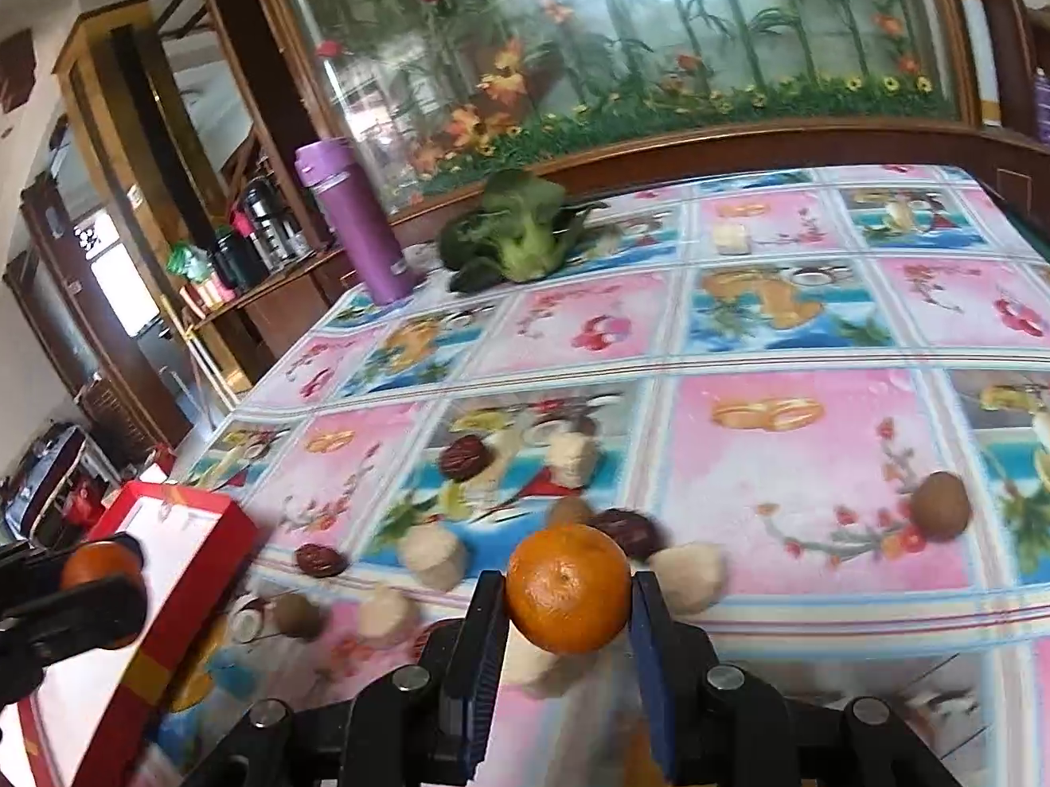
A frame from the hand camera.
**Question:** If the robot picked up the orange at (x=566, y=574) and carried it over to the purple bottle at (x=327, y=165), would it move up or down in the image?
**Answer:** Up.

**Question:** Measured against the purple bottle at (x=327, y=165), does the orange at (x=566, y=574) sit left or right in the frame?
**Answer:** Right.

**Question:** Destination is the orange at (x=566, y=574). Moving the purple bottle at (x=327, y=165) there: closer to the camera or farther from the camera?
**Answer:** Closer.

**Question:** So the gripper opens to 1.4 centimeters. Is the orange at (x=566, y=574) narrow enough for it?
**Answer:** No.

